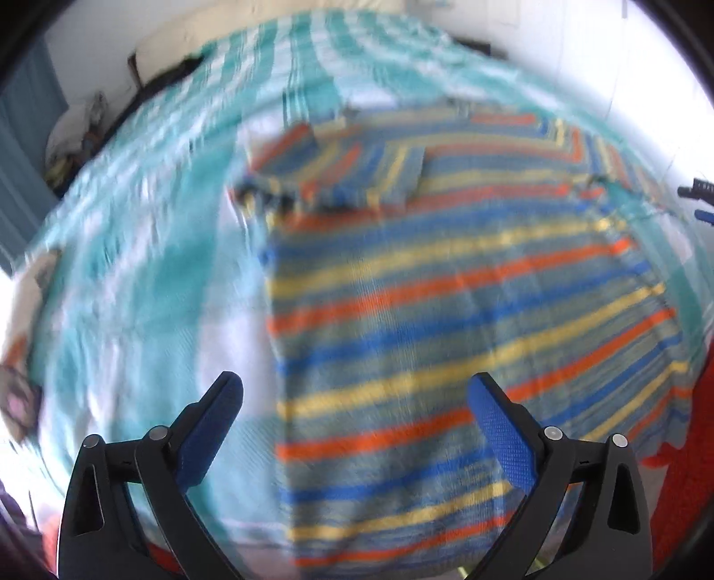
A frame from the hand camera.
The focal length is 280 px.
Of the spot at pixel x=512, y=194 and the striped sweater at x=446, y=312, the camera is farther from the spot at pixel x=512, y=194.
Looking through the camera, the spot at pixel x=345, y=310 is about 179mm away.
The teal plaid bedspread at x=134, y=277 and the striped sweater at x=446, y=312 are 306mm apart.
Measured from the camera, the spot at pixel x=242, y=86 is 637mm away.
